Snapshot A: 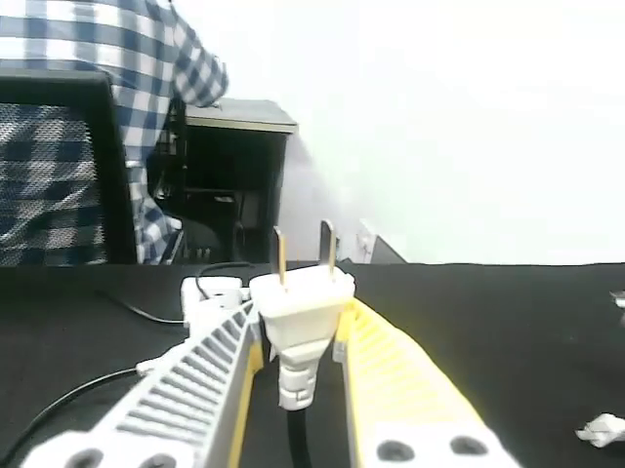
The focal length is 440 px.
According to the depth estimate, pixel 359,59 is 55.3 in from the camera.
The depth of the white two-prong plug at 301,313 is 4.6 in.
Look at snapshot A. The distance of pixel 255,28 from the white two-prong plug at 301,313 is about 63.0 in.
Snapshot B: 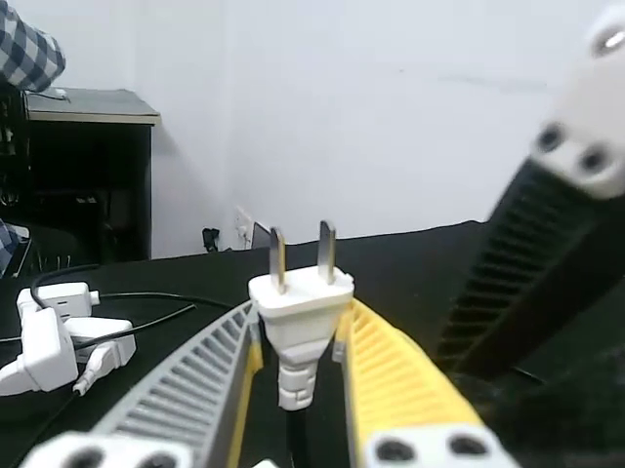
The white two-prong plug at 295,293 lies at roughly 4.5 in from the camera.
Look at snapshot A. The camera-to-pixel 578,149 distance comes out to 28.3 in.
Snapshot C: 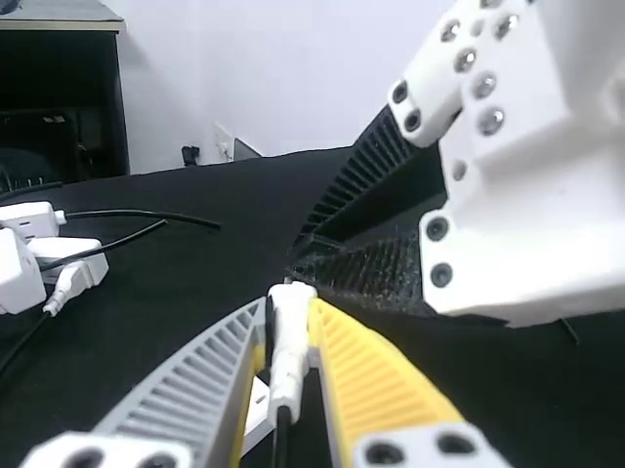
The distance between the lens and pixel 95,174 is 61.3 in.
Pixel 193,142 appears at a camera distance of 62.2 in.
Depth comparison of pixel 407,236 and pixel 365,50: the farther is pixel 365,50.
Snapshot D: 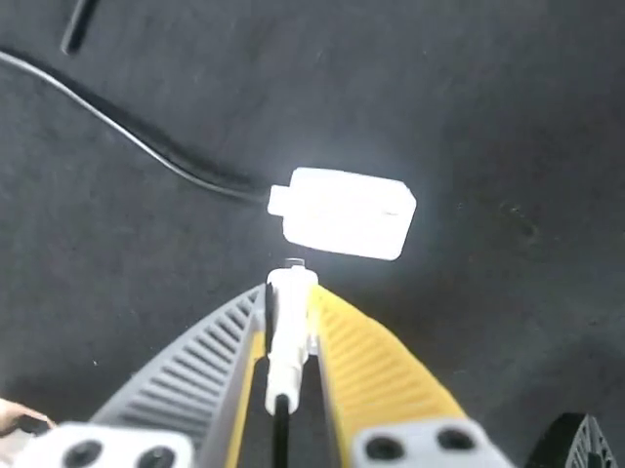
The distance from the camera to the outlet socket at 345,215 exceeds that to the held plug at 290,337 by 2.2 in.
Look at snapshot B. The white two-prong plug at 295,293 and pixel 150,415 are 1.8 in apart.
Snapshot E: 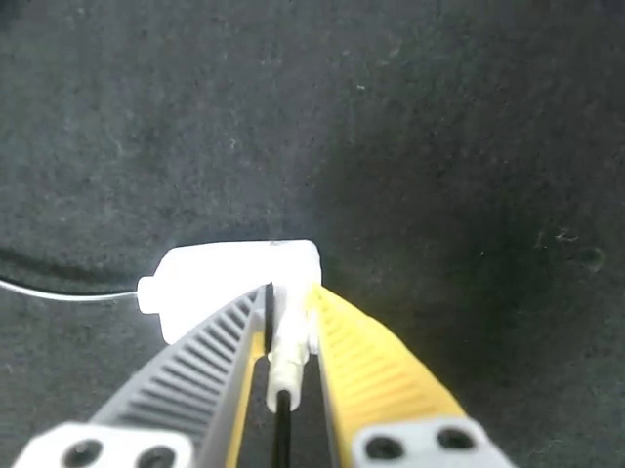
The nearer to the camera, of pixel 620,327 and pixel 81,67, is pixel 81,67.
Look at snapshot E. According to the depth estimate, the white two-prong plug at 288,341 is 4.6 in from the camera.
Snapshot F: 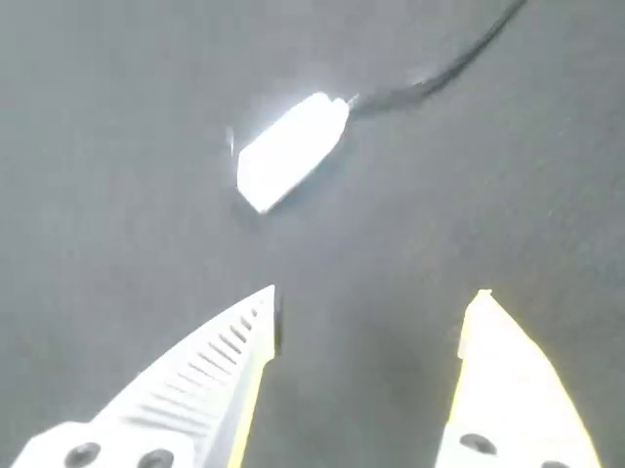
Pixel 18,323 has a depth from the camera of 8.4 in.
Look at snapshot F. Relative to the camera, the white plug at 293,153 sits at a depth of 8.2 in.
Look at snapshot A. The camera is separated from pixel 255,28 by 60.6 in.
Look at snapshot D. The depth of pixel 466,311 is 8.5 in.
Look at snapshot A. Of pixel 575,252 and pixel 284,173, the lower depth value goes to pixel 575,252.
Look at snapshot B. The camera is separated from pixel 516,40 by 23.5 in.
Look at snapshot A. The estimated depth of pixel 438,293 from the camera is 18.6 in.
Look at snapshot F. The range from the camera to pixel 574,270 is 8.6 in.
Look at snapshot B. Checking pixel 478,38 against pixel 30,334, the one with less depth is pixel 30,334.
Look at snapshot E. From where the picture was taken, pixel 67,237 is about 4.8 in away.
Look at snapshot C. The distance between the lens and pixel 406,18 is 28.7 in.
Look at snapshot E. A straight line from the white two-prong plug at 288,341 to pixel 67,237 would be 2.6 in long.
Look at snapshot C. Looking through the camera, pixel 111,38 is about 51.7 in away.
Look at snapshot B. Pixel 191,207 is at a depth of 64.0 in.
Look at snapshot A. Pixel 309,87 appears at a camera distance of 62.4 in.
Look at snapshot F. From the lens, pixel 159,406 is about 3.3 in away.
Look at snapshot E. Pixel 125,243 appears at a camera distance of 4.8 in.
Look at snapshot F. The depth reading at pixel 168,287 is 8.5 in.
